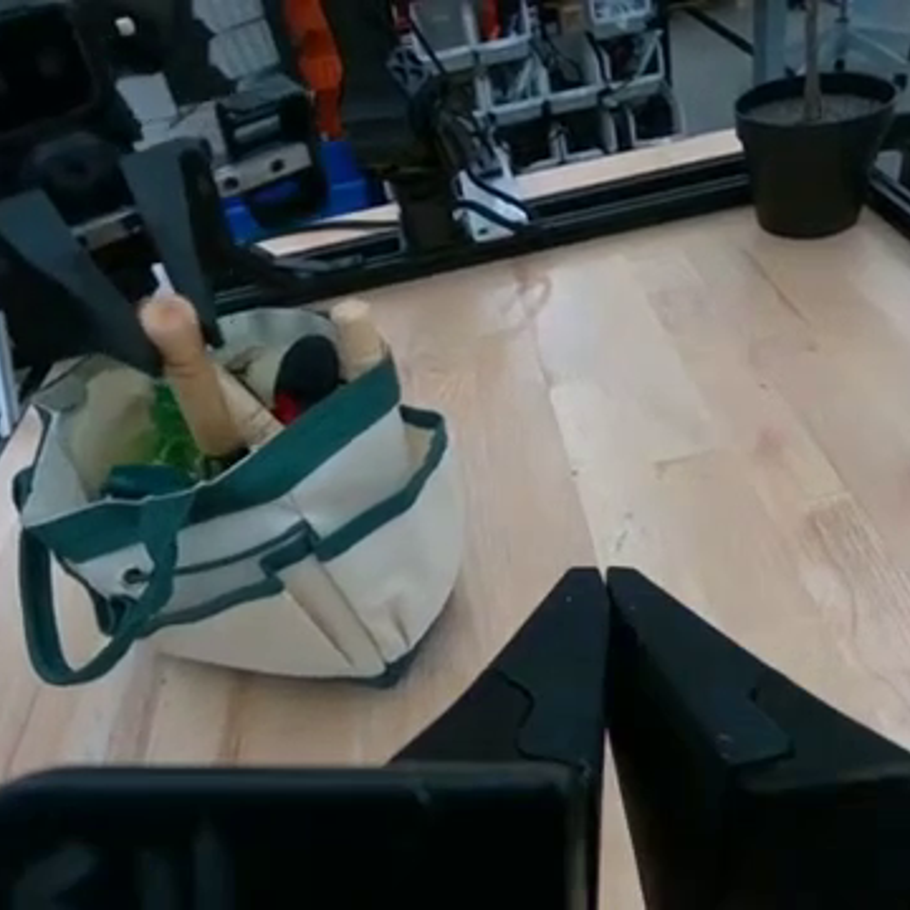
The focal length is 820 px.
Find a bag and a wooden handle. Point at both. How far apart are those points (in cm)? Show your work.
Bag: pixel (274, 570), depth ≈ 31.6 cm
Wooden handle: pixel (365, 355), depth ≈ 32.8 cm
Gap across the image ≈ 9.1 cm
Depth gap = 32.8 − 31.6 = 1.2 cm
Distance = √(gap across the image² + depth gap²) = √(9.1² + 1.2²) = 9.2 cm
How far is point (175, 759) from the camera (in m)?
0.386
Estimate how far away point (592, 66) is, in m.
2.256
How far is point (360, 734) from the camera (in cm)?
37.9
